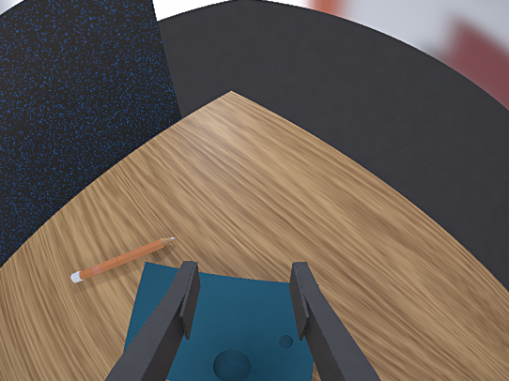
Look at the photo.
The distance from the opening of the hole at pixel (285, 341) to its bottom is 0.5 cm.
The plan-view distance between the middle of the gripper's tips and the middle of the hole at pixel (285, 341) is 4.7 cm.
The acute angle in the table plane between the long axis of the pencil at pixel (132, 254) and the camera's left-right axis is 27 degrees.
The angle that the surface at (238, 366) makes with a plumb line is 90 degrees.
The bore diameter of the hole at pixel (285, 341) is 1.2 cm.
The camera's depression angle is 56 degrees.
